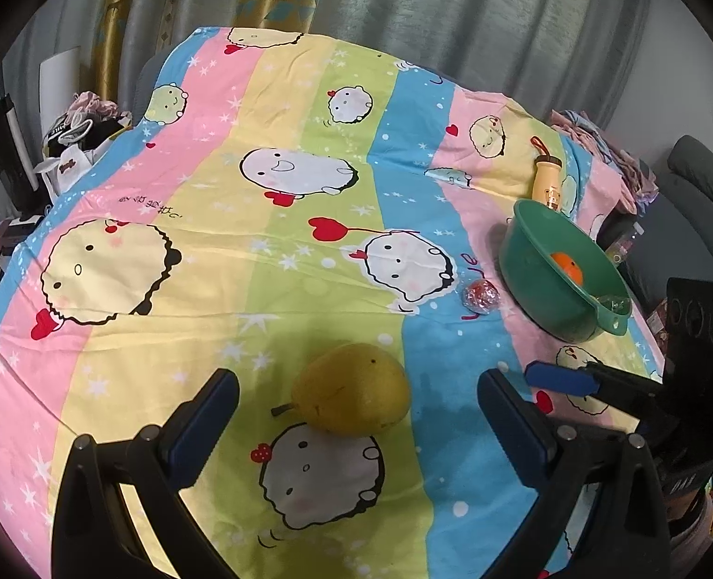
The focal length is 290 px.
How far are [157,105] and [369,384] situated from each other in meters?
0.557

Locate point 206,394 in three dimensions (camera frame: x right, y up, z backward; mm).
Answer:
(-53, -37, -86)

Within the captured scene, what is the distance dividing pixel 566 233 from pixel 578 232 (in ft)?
0.073

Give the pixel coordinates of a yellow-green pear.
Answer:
(353, 389)

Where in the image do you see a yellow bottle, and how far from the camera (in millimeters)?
[548, 176], 467 millimeters

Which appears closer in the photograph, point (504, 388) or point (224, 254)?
point (504, 388)

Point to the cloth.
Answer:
(198,246)

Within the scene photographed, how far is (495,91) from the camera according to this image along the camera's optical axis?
0.770m

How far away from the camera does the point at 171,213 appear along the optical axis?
24.4 centimetres

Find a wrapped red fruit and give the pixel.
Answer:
(480,296)

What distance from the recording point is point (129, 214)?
22.3cm

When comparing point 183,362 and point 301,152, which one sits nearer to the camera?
point 183,362

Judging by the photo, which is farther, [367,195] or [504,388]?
[367,195]

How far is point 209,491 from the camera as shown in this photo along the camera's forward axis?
0.364 feet

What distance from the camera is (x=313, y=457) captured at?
0.471ft

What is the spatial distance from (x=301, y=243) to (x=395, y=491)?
21.9cm

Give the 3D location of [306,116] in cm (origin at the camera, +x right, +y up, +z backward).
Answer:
(-8.7, 29.8, -42.2)

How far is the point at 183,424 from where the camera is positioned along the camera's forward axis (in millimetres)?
68

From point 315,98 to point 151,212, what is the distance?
333mm

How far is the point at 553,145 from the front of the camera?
0.501m

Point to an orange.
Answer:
[567, 266]

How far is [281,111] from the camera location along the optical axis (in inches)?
16.08

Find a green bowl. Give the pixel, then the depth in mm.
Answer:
(524, 256), 258 mm
